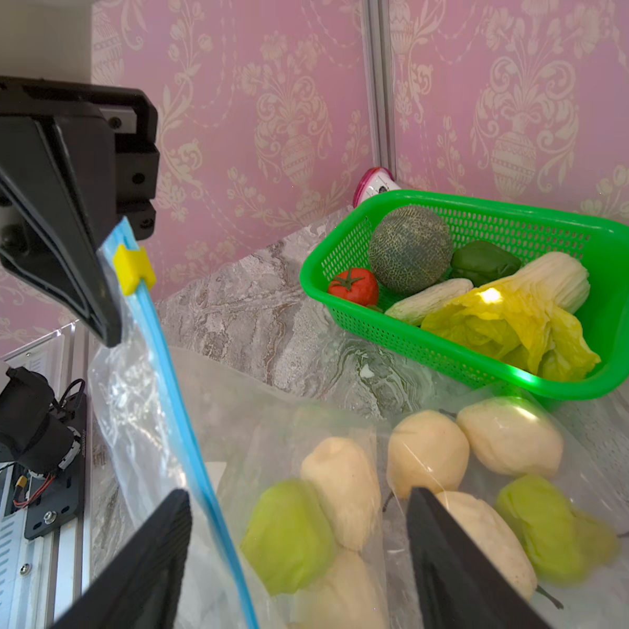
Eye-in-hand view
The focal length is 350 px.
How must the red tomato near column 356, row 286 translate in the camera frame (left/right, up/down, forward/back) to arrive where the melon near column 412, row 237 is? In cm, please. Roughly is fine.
7 cm to the right, 6 cm up and 3 cm back.

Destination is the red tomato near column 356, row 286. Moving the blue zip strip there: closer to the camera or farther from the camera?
Farther.

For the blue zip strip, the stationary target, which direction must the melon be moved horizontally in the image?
Left.

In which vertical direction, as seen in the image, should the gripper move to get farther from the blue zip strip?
Down.

